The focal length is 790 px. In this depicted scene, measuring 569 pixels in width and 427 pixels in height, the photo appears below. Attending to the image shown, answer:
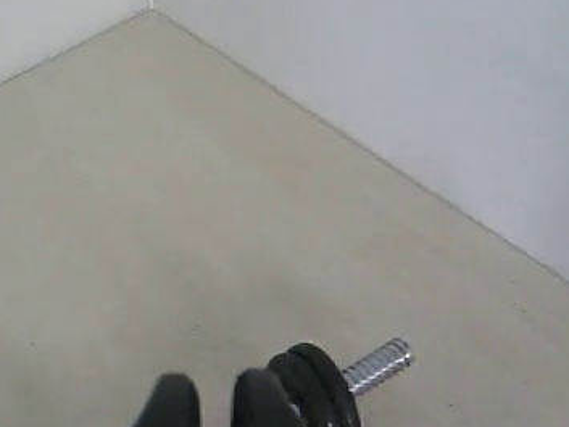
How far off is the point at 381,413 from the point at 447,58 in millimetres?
307

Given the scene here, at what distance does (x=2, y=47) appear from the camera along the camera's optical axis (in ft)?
3.30

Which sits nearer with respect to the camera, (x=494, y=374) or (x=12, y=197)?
(x=494, y=374)

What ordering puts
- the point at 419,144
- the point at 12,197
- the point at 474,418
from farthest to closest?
1. the point at 12,197
2. the point at 419,144
3. the point at 474,418

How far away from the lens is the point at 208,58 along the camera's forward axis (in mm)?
1058

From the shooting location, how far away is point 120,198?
874mm

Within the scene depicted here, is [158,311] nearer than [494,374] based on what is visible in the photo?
No

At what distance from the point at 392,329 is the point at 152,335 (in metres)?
0.22

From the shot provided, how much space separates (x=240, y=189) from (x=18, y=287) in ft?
0.85

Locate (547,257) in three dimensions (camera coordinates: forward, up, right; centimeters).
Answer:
(74.2, -3.9, 23.5)

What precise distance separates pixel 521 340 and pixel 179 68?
0.57 m

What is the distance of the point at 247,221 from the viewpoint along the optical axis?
0.83m

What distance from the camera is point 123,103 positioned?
100.2 centimetres

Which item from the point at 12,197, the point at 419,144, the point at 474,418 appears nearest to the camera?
the point at 474,418

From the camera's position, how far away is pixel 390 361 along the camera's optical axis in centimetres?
68.2

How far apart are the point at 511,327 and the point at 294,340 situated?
0.618 feet

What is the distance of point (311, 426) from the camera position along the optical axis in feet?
1.85

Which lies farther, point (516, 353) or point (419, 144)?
point (419, 144)

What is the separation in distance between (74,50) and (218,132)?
0.984ft

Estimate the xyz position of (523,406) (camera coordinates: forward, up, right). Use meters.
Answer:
(0.658, -0.155, 0.190)

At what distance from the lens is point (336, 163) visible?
0.89m

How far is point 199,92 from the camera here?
39.62 inches

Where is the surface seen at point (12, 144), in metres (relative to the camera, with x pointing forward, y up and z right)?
(0.964, 0.086, -0.338)
